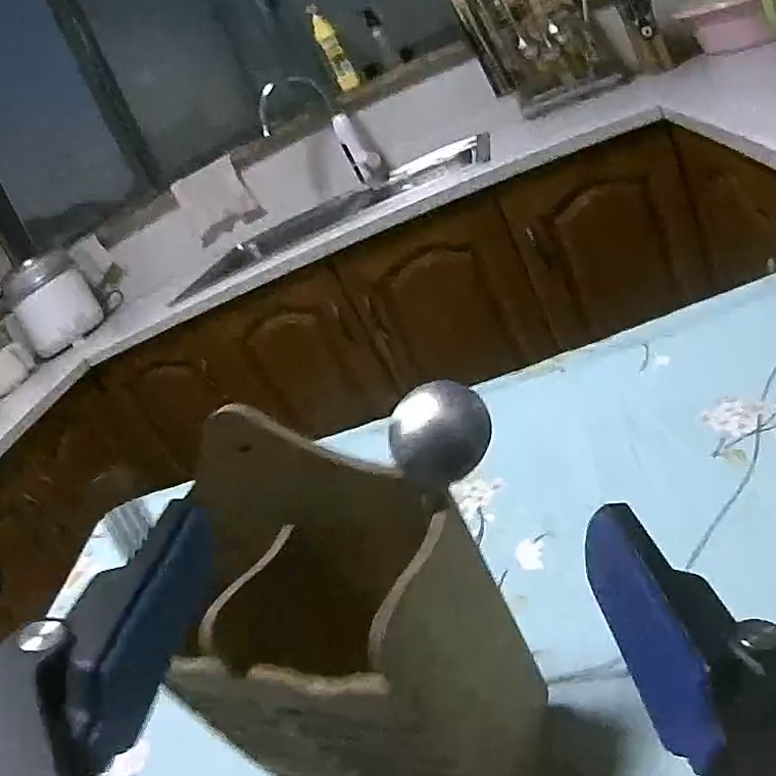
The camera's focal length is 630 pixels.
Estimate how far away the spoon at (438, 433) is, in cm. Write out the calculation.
Actual size ≈ 3.6 cm
Edge pixels: (401, 471), (478, 394)
Size in the image = √((478 − 401)² + (471 − 394)²) = 109 px
Depth = focal length × actual size / size in the image = 630 × 3.6 / 109 = 20.8 cm
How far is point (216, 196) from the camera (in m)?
1.79
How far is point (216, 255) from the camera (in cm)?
185.9
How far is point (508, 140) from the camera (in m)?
1.30
